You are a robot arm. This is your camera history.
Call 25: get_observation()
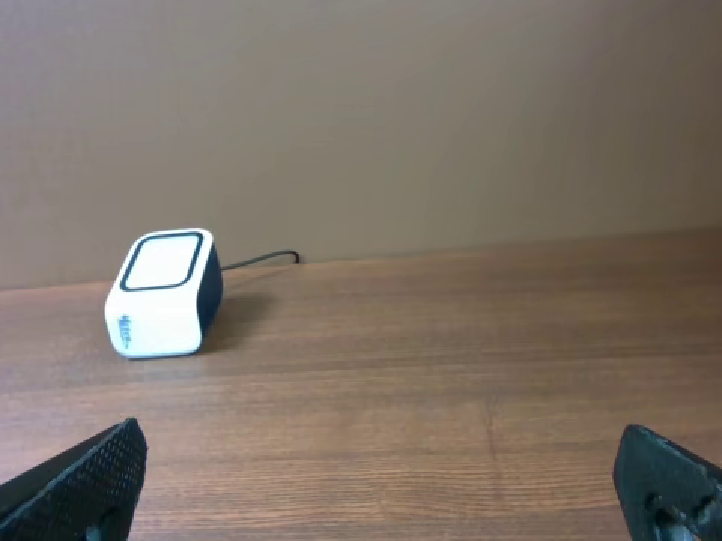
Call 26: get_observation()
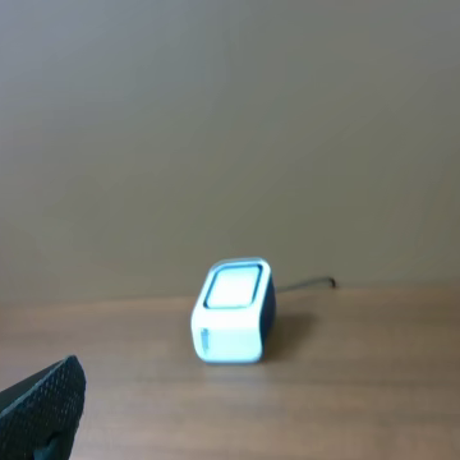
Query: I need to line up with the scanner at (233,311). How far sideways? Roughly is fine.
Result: Left by 64 millimeters
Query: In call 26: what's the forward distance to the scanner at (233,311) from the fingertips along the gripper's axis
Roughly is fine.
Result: 348 millimeters
